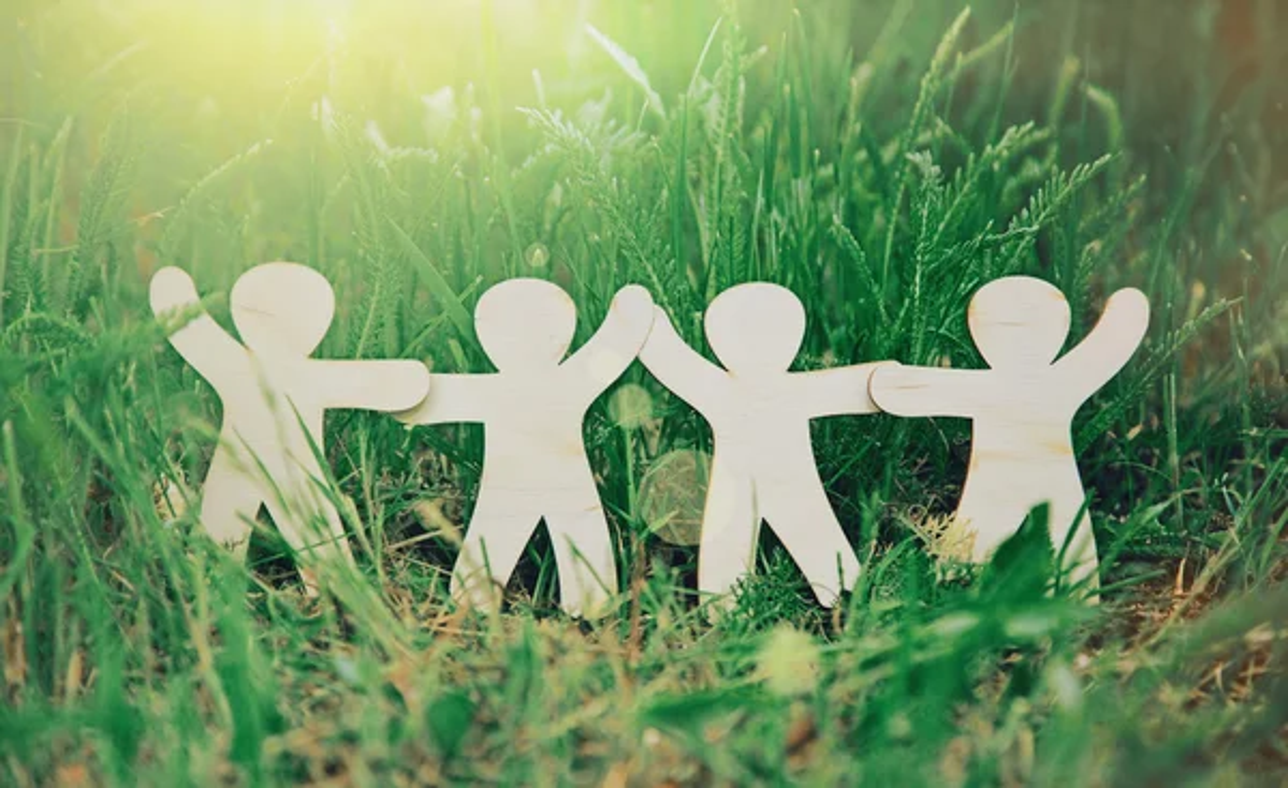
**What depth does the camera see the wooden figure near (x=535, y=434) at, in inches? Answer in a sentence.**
In camera coordinates, the wooden figure near (x=535, y=434) has a depth of 22.8in.

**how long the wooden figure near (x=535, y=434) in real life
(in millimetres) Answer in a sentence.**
The estimate for the length of the wooden figure near (x=535, y=434) is 100mm.

